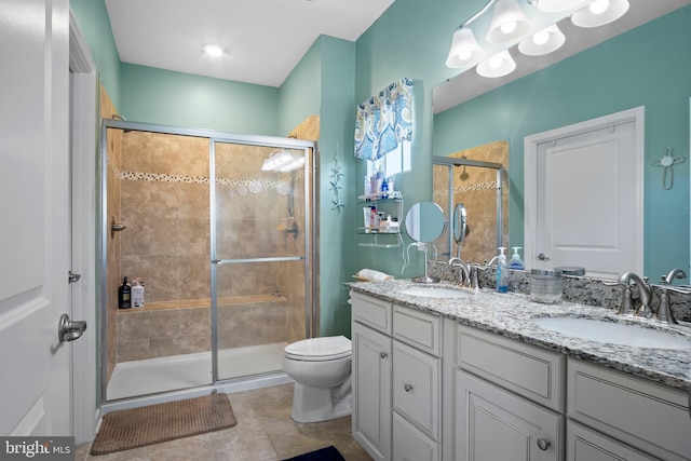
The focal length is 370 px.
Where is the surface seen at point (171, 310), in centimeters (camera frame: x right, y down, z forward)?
(-158, 72, 338)

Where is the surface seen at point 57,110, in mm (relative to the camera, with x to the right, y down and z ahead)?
(-661, -275, 858)

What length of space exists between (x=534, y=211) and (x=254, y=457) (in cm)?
185

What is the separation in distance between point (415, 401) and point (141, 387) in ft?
7.39

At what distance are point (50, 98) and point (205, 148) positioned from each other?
3136 millimetres

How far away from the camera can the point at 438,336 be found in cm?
141

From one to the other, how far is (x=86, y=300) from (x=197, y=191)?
1.79 meters

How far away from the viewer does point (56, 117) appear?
85 cm

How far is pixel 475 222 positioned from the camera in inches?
77.4

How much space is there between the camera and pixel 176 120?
363 centimetres

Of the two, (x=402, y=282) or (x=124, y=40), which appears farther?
(x=124, y=40)

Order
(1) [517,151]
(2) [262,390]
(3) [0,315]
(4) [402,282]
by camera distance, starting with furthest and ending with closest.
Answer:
1. (2) [262,390]
2. (4) [402,282]
3. (1) [517,151]
4. (3) [0,315]

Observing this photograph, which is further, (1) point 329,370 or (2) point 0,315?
(1) point 329,370

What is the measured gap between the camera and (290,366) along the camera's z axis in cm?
225

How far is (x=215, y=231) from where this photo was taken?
2.80 metres

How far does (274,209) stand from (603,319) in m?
2.33

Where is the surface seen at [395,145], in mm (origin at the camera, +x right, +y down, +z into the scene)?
(322, -547, 2396)

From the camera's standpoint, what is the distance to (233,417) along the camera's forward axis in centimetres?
238

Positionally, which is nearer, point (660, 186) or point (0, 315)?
point (0, 315)

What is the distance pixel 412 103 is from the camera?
93.0 inches

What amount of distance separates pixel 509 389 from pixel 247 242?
87.6 inches

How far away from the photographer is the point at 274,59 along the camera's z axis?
341 centimetres

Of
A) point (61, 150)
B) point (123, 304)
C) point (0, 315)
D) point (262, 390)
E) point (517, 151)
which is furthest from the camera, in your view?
point (123, 304)
